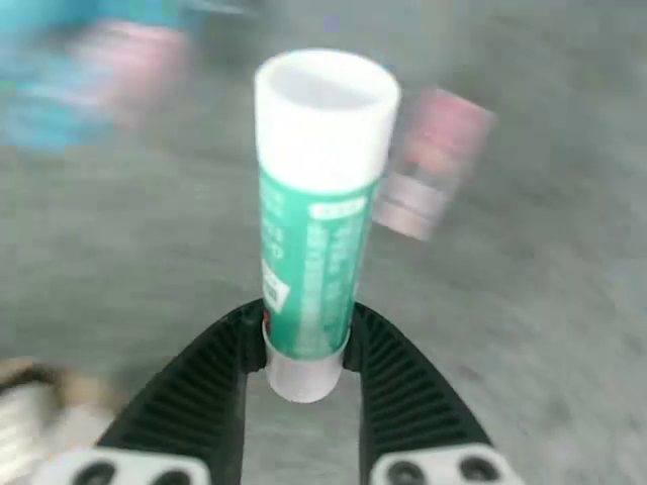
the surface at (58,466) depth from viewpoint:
7.1 centimeters
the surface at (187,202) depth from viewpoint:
19.8 centimeters
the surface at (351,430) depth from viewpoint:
24.5 centimeters
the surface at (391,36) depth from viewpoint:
18.5 centimeters
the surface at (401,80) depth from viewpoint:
19.1 centimeters
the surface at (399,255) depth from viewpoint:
21.7 centimeters
